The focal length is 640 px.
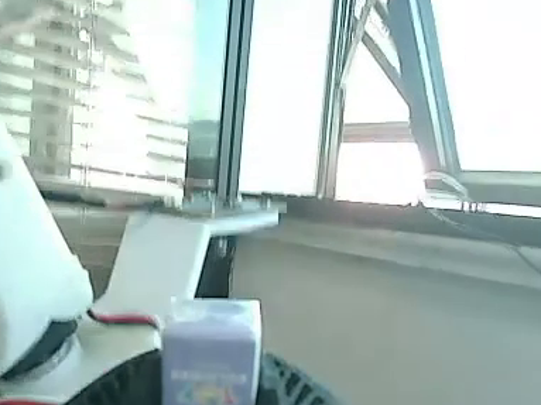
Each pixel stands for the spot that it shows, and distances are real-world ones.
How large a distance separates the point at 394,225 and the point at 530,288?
0.391ft

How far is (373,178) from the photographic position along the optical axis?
1.256 metres

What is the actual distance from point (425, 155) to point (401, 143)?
0.640ft

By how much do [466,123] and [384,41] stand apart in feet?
0.830

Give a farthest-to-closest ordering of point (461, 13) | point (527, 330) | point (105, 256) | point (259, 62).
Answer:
point (461, 13) → point (259, 62) → point (105, 256) → point (527, 330)

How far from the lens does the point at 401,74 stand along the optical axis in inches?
40.49

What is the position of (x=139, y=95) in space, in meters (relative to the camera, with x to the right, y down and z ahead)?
(-0.159, -0.130, 0.774)

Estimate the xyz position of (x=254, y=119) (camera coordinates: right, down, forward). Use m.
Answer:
(-0.021, -0.109, 0.844)

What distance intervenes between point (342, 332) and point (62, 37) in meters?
0.441

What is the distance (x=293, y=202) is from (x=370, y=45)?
59.1 centimetres

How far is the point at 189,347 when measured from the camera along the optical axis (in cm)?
11.0

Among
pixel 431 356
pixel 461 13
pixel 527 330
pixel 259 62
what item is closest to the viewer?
pixel 527 330

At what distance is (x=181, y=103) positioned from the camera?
816 mm

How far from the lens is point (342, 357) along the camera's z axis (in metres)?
0.653

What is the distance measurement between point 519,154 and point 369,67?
0.423m

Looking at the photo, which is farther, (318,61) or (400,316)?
(318,61)

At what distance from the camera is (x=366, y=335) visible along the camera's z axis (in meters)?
0.629

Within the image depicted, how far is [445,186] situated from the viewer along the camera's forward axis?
98.1 centimetres

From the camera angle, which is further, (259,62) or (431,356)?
(259,62)

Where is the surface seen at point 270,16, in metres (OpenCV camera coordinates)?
(-0.001, -0.245, 0.863)

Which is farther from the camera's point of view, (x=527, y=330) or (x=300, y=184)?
(x=300, y=184)

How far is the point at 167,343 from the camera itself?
4.34 inches

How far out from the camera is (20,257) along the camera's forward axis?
16.0 centimetres
